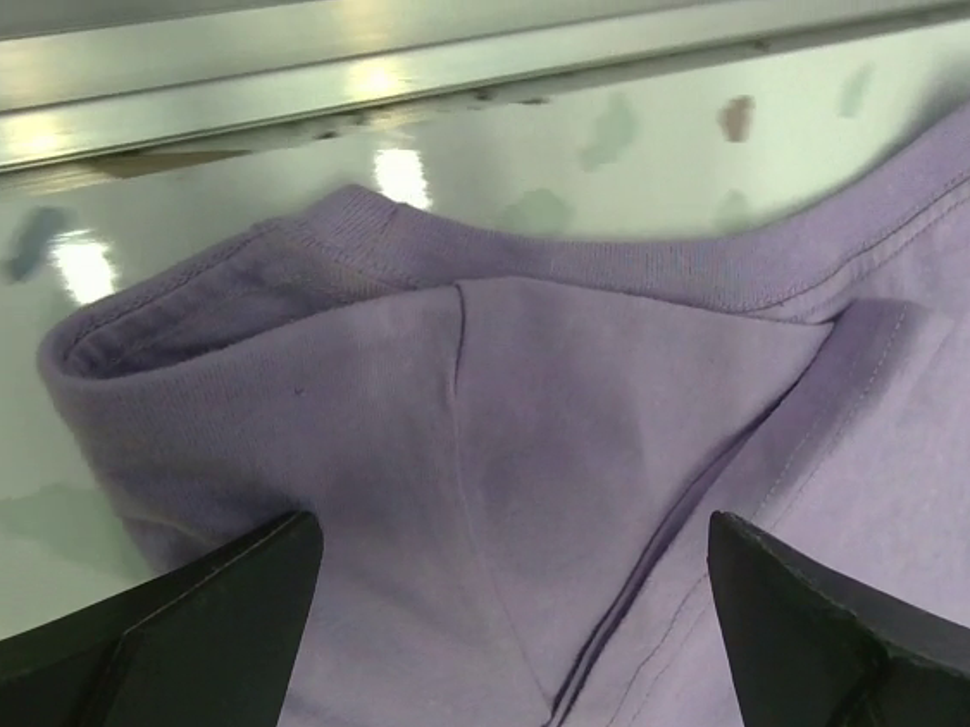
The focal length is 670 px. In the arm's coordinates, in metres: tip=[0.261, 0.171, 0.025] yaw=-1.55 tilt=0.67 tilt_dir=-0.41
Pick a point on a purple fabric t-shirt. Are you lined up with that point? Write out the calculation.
Purple fabric t-shirt: pixel (514, 421)
Spot straight below the gripper: (494, 507)
Error right in the image ≈ 0.004 m
Error up in the image ≈ 0.021 m
Image right, in the arm's axes = (cos(yaw), sin(yaw)) = (cos(-1.55), sin(-1.55)) = (0.021, -1.000)
Image up, in the arm's axes = (-sin(yaw), cos(yaw)) = (1.000, 0.021)
Move = error right · image right + error up · image up = 0.004 · (0.021, -1.000) + 0.021 · (1.000, 0.021) = (0.021, -0.004) m
Goal = tip + move = (0.261, 0.171) + (0.021, -0.004) = (0.282, 0.167) m
Distance to move = √(0.021² + (-0.004)²) = 0.021 m
Lined up (within 0.02 m)? 0.021 ≥ 0.02, so no
